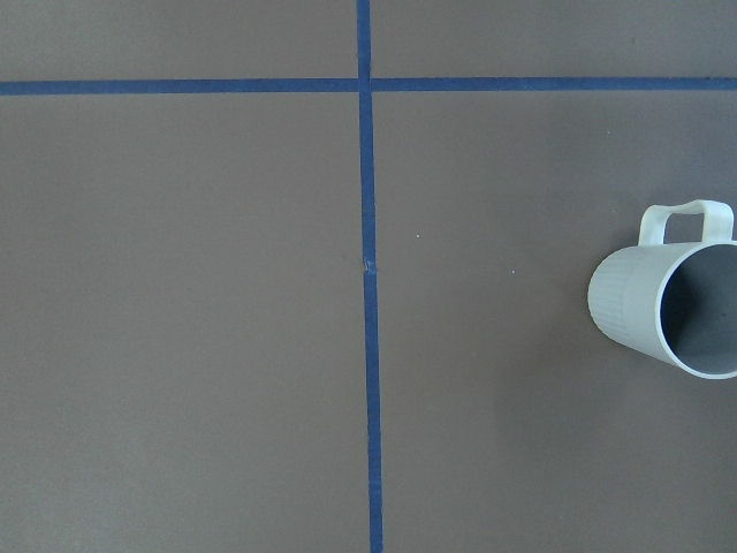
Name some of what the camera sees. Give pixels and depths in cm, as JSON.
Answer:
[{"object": "cup", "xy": [628, 304], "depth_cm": 35.1}]

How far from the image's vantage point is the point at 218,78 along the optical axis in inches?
15.44

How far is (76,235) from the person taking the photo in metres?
0.392

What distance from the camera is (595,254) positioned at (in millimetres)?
412

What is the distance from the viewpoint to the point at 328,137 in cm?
39.8

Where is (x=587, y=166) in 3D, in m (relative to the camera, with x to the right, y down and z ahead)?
(0.167, -0.086, 0.409)

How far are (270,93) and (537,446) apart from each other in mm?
337

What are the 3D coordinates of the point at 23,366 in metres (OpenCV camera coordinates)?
(-0.255, 0.065, 0.395)

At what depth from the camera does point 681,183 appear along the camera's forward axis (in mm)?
413

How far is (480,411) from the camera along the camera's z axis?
414mm

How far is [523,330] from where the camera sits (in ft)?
1.353

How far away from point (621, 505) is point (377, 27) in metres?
0.415

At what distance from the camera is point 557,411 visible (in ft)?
1.368

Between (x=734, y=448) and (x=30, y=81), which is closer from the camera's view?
(x=30, y=81)

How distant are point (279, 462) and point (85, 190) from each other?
247 millimetres

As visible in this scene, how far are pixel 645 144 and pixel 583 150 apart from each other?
49 millimetres

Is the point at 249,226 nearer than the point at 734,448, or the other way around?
the point at 249,226
